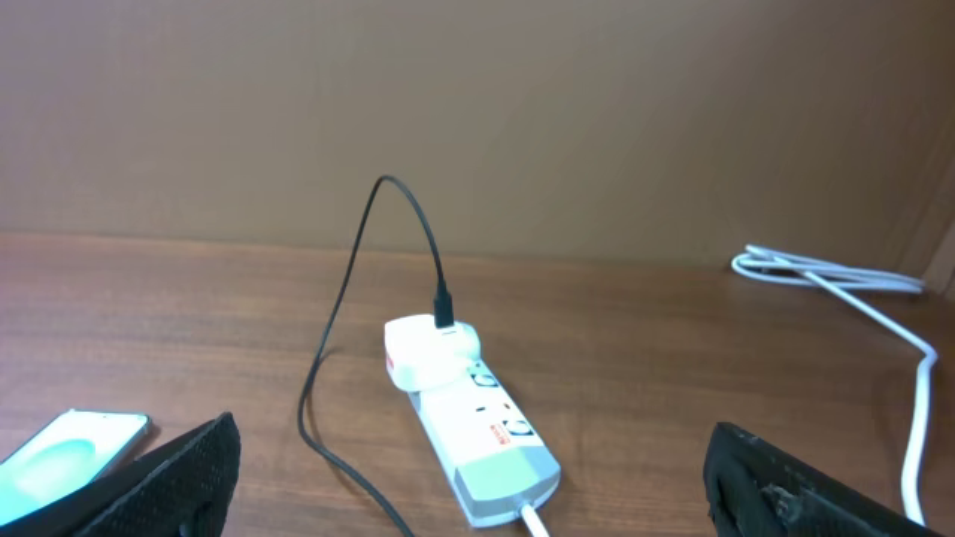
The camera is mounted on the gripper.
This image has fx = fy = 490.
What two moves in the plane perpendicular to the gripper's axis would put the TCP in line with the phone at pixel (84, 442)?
Left 259 mm, down 167 mm
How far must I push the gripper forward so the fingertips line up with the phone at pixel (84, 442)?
Around 168 mm
